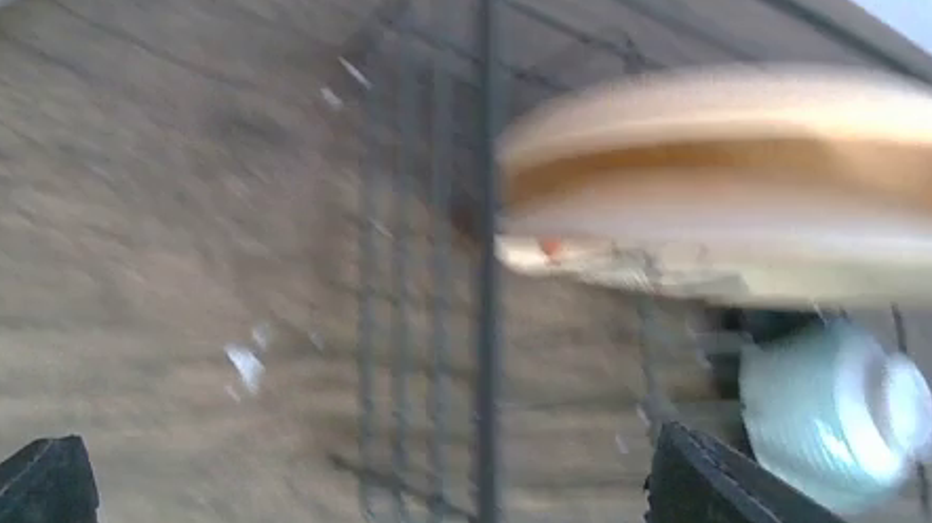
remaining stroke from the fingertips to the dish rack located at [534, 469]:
21.7 cm.
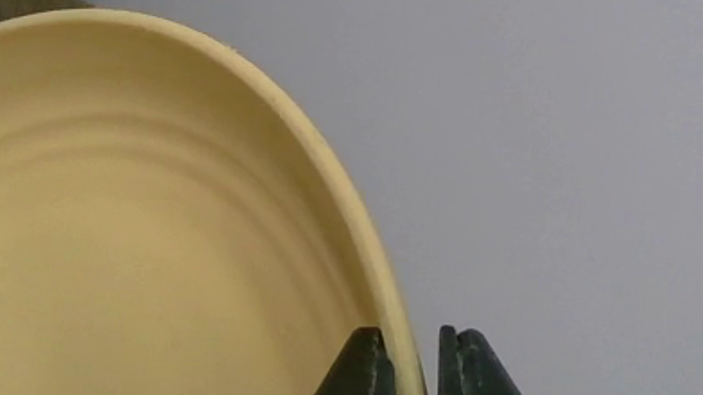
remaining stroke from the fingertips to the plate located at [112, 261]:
5.1 cm.
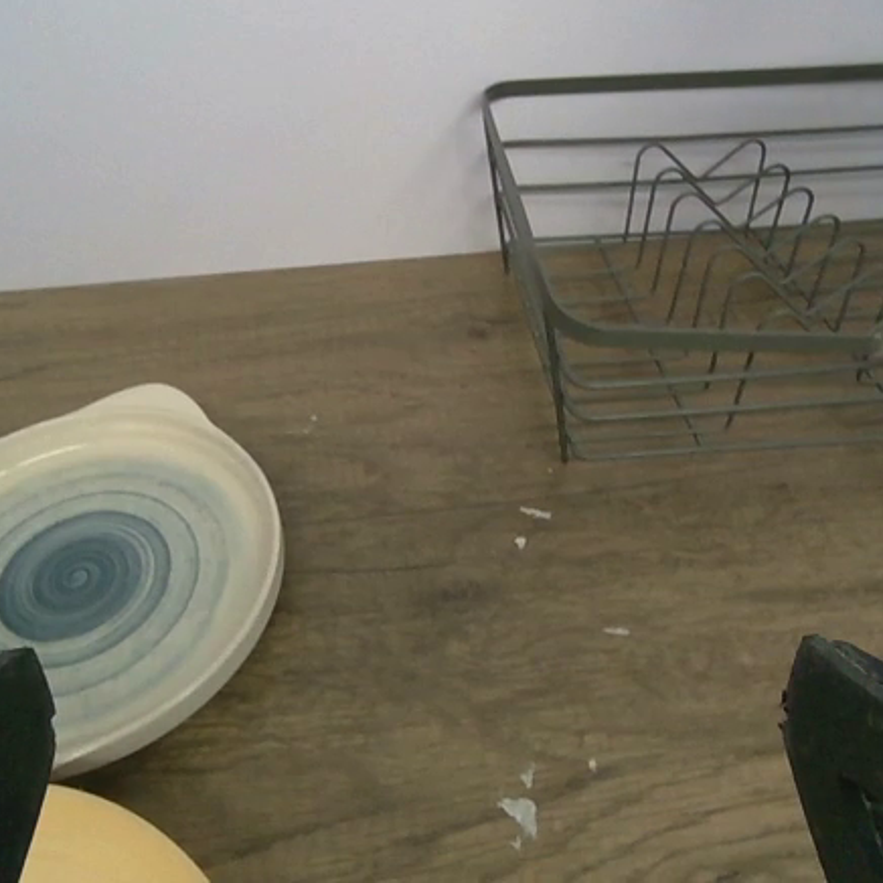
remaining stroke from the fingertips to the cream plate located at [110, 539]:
23.6 cm.
